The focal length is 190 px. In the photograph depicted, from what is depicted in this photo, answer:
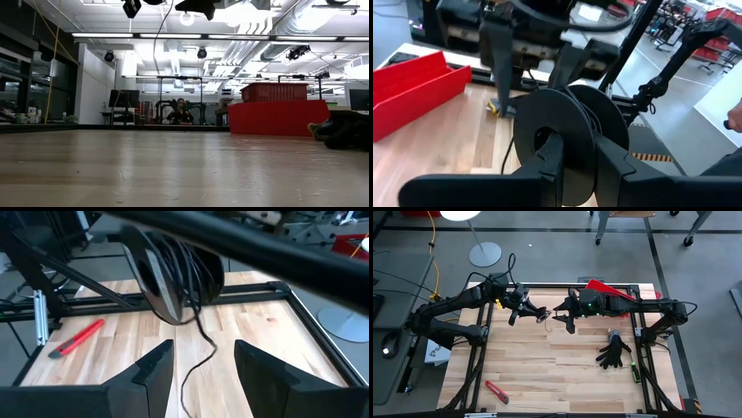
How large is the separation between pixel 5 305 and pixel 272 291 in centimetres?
87.2

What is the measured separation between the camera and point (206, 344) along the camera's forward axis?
48.6 centimetres

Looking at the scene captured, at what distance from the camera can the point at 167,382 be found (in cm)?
8.8

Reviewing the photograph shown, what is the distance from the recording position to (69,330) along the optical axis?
21.33 inches

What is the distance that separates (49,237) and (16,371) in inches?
62.99

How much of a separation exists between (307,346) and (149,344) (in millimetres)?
401

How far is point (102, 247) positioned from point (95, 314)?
2.70 meters

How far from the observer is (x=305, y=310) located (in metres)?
0.54

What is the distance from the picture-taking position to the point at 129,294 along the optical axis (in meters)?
0.63

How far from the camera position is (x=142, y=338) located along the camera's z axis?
20.08 inches

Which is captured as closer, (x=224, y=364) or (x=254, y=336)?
(x=224, y=364)

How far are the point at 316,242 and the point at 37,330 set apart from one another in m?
3.40

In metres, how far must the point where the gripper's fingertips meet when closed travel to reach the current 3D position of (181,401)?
0.32

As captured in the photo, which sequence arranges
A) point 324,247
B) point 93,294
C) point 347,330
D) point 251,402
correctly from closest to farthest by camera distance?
point 251,402, point 93,294, point 347,330, point 324,247

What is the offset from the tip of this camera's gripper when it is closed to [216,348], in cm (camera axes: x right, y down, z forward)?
(5.9, 6.5, 35.0)

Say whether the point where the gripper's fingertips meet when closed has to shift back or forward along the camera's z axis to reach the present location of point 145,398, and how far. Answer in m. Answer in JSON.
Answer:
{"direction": "back", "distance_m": 0.051}

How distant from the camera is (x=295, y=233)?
9.484ft

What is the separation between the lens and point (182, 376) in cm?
42.3

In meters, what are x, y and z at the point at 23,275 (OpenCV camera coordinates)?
(-0.426, -0.102, 0.476)

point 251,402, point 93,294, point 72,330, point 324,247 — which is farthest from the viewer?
point 324,247

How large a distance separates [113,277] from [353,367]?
2.28m

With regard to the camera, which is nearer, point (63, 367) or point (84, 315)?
point (63, 367)

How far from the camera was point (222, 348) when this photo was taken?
18.69 inches

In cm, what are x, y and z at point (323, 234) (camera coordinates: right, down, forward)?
(205.0, -122.3, 278.3)

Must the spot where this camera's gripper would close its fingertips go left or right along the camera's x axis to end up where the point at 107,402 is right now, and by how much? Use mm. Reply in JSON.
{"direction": "left", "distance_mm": 26}

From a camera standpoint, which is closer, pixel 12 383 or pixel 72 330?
pixel 12 383

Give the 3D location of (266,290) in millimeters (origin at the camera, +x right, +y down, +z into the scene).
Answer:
(263, -82, 626)
